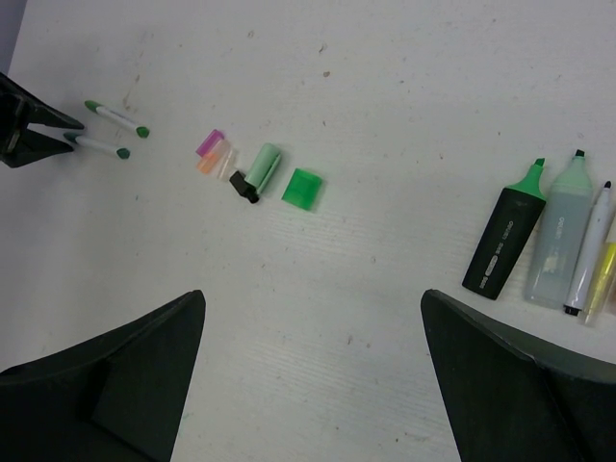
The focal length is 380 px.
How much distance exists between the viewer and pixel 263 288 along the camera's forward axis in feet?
1.102

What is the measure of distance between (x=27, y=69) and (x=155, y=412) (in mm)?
681

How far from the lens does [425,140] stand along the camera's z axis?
0.294 m

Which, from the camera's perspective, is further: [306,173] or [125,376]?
[306,173]

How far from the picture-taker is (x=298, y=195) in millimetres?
319

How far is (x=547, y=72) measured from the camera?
0.866 ft

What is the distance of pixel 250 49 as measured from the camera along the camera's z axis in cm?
38.3

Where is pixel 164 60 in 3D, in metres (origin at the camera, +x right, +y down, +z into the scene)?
(-0.177, -0.206, 0.438)

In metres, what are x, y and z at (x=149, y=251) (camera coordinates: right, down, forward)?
(-0.177, 0.016, 0.402)

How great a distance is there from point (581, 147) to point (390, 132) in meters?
0.133

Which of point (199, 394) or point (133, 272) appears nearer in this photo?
point (199, 394)

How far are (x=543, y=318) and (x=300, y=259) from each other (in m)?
0.183

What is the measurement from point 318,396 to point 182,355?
0.202m

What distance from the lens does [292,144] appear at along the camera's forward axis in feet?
1.132

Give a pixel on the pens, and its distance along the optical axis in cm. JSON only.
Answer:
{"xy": [505, 241], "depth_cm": 24.7}

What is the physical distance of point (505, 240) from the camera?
0.810 feet

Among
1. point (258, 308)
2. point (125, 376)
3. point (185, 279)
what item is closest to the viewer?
point (125, 376)

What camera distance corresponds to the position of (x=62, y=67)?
0.528 metres
